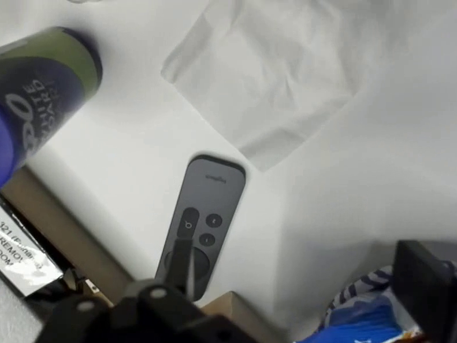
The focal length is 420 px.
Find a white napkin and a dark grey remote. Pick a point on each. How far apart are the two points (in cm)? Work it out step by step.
White napkin: at (272, 61), depth: about 28.2 cm
Dark grey remote: at (213, 184), depth: about 32.8 cm
Offset across the image: about 8.8 cm
Depth offset = 32.8 - 28.2 = 4.6 cm
Distance = sqrt(offset across the image^2 + depth offset^2) = sqrt(8.8^2 + 4.6^2) = 9.9 cm
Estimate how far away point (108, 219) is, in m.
0.355
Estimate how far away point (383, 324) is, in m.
0.289
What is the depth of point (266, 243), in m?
0.364
